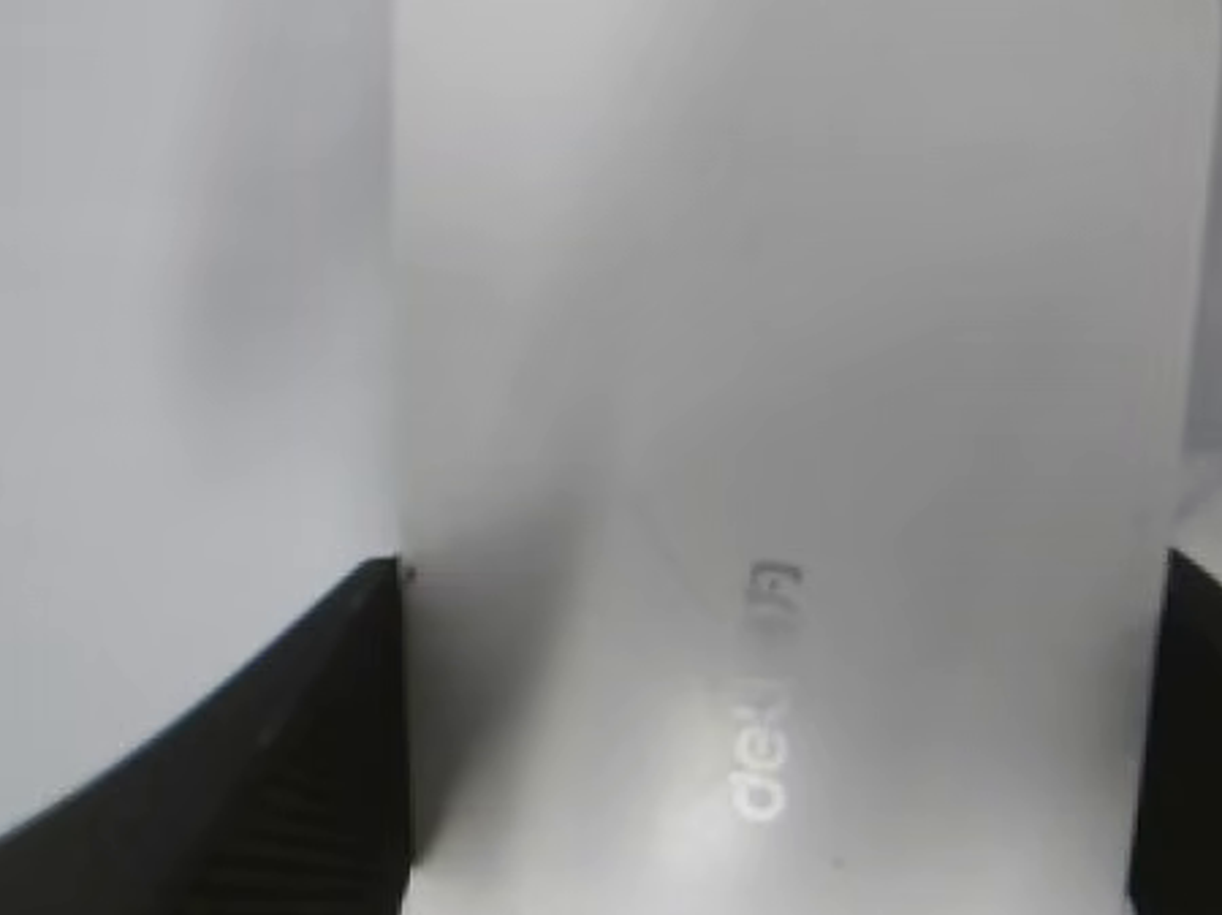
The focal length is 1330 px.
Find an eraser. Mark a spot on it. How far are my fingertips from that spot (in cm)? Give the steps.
Where the fingertips would meet: at (764, 645), depth: about 12.1 cm
Eraser: at (799, 389), depth: about 10.4 cm
Forward = object depth - fingertip depth = 10.4 - 12.1 = -1.7 cm
Right of the fingertips: about 0.3 cm
Down from the fingertips: about -2.4 cm
Distance = sqrt(forward^2 + right^2 + down^2) = sqrt((-1.7)^2 + 0.3^2 + (-2.4)^2) = 3.0 cm
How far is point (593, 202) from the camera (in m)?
0.10
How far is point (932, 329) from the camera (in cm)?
10.3
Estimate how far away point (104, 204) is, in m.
0.13
